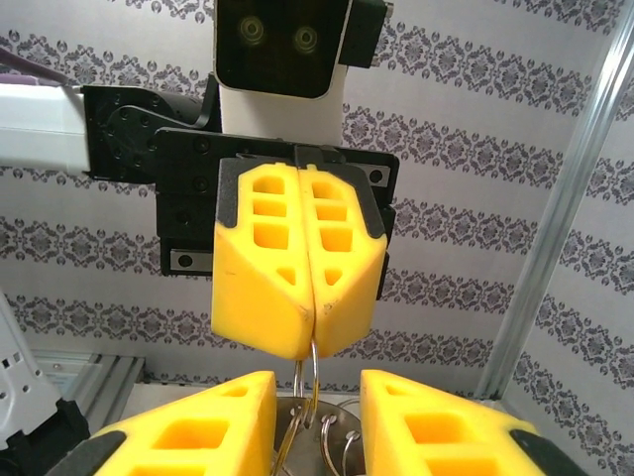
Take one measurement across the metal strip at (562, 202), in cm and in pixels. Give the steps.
True span ≈ 5.0 cm
Edges: (550, 197), (576, 208)
Span in the image = sqrt((576 - 550)^2 + (208 - 197)^2) = 28 px
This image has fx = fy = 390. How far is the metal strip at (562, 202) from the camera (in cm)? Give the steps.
Depth = focal length * true span / span in the image = 390 * 5.0 / 28 = 69.6 cm
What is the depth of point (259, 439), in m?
0.072
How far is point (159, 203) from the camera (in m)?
0.153
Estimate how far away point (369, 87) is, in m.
0.628
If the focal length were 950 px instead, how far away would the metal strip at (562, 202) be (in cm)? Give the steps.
Depth = focal length * true span / span in the image = 950 * 5.0 / 28 = 169.6 cm
